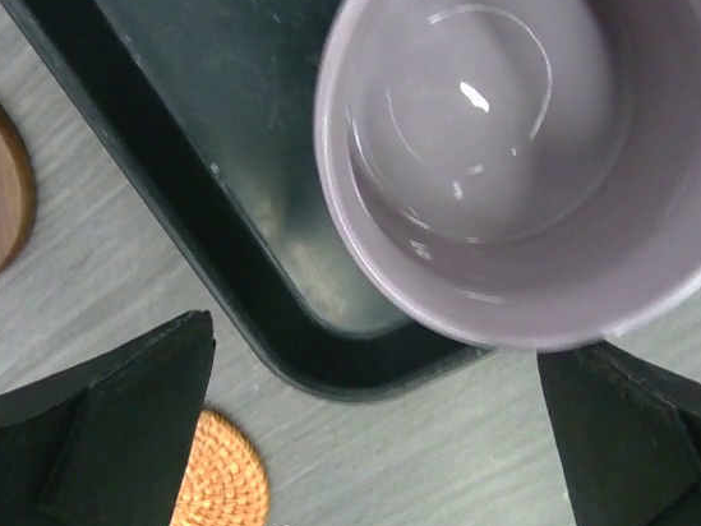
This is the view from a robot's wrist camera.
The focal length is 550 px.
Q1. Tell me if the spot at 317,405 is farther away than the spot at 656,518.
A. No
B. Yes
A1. B

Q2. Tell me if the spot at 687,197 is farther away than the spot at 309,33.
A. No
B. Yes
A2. A

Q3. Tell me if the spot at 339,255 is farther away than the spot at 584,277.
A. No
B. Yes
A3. B

